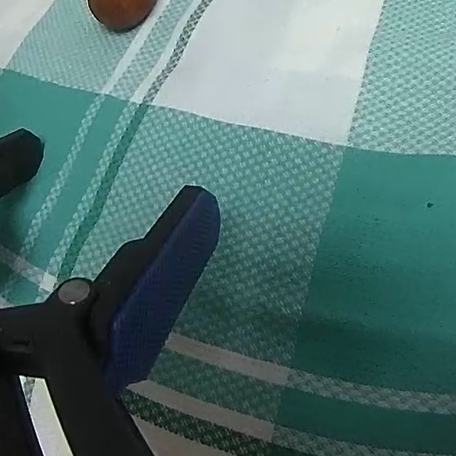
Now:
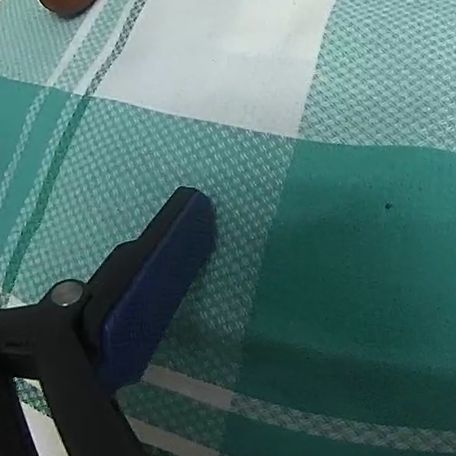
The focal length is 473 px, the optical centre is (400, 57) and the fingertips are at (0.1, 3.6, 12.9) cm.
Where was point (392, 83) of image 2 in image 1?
[429, 101]
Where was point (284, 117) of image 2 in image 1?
[333, 128]
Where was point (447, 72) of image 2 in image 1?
out of view
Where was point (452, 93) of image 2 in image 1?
out of view
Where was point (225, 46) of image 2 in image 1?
[276, 64]
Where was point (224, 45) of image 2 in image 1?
[275, 63]
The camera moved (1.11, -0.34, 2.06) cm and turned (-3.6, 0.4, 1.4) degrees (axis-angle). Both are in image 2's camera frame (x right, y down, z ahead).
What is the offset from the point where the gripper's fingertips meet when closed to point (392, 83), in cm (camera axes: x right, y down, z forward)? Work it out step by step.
Match in image 1: (429, 101)
Lens distortion: small
With the camera's turn undone = (429, 101) rotated by (3.6, -0.4, -1.4) degrees = (426, 70)
Disparity in x = 426 - 392 = 34 px
Pixels from centre = 426 - 400 = 26 px
Depth = (focal length * move right - pixels from centre * move ahead) / disparity = (473 * 1.11 - 26 * 2.06) / 34 = (525.03 - 53.56) / 34 = 471.47 / 34 = 13.9 cm
Right of the camera = (x - centre x) * depth / focal length = (392 - 400) * 13.9 / 473 = -0.2 cm
Down from the camera = (y - centre y) * depth / focal length = (83 - 57) * 13.9 / 473 = 0.8 cm
Offset = (right, down, depth) - fingertips = (-0.2, 0.8, 13.9) - (0.1, 3.6, 12.9) = (-0.3, -2.8, 1.0) cm
Between the fingers? no
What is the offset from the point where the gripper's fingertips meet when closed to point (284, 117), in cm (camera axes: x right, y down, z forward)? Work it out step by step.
Match in image 1: (333, 128)
Lens distortion: small
With the camera's turn undone = (333, 128) rotated by (3.6, -0.4, -1.4) degrees = (332, 100)
Disparity in x = 332 - 284 = 48 px
Pixels from centre = 332 - 400 = -68 px
Depth = (focal length * move right - pixels from centre * move ahead) / disparity = (473 * 1.11 - (-68) * 2.06) / 48 = (525.03 - (-140.08)) / 48 = 665.11 / 48 = 13.9 cm
Right of the camera = (x - centre x) * depth / focal length = (284 - 400) * 13.9 / 473 = -3.4 cm
Down from the camera = (y - centre y) * depth / focal length = (117 - 57) * 13.9 / 473 = 1.8 cm
Offset = (right, down, depth) - fingertips = (-3.4, 1.8, 13.9) - (0.1, 3.6, 12.9) = (-3.5, -1.8, 1.0) cm
Between the fingers? maybe
